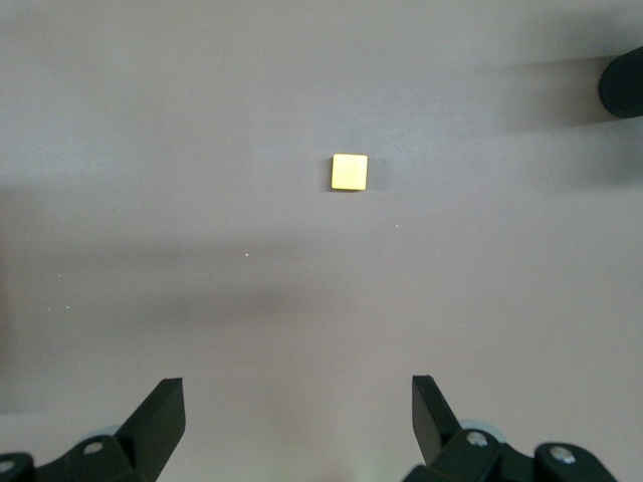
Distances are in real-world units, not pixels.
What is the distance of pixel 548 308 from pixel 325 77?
1.716 ft

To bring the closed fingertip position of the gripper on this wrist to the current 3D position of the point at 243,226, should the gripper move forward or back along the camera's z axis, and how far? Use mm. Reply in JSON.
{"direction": "forward", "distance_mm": 462}

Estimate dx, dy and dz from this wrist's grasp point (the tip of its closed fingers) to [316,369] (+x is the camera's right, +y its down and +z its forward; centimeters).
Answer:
(-0.1, 15.6, 49.9)

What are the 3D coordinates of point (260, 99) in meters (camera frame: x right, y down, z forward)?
(-0.097, -0.219, 0.595)

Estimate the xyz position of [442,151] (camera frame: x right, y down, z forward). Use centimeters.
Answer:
(18.6, -14.3, 60.7)

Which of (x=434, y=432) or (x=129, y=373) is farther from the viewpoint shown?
(x=129, y=373)

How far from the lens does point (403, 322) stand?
2.132ft

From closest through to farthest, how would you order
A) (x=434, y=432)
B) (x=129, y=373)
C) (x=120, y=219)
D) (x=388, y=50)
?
(x=434, y=432) < (x=388, y=50) < (x=120, y=219) < (x=129, y=373)

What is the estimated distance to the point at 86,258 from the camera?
633mm

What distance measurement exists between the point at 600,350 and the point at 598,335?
2.8cm

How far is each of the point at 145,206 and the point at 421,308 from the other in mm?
480

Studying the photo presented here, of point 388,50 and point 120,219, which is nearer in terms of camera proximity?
point 388,50

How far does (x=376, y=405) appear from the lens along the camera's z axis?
0.673 m

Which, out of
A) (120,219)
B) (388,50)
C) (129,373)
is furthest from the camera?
(129,373)

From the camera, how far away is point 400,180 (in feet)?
2.016

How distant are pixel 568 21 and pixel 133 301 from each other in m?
0.810

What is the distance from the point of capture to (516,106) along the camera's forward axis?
1.956 feet

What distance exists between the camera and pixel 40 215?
0.623 meters

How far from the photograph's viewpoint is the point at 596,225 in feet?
2.047

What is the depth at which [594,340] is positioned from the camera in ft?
2.147

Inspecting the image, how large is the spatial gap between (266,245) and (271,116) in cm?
20.2

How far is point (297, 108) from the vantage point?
1.961 feet

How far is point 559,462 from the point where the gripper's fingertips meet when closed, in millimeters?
98

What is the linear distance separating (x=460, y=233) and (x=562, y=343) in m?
0.264

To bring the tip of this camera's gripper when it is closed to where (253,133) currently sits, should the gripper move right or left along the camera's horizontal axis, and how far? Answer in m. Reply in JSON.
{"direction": "left", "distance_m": 0.098}

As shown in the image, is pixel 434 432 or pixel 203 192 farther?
pixel 203 192

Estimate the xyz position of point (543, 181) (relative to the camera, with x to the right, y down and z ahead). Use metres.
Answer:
(0.348, -0.098, 0.614)
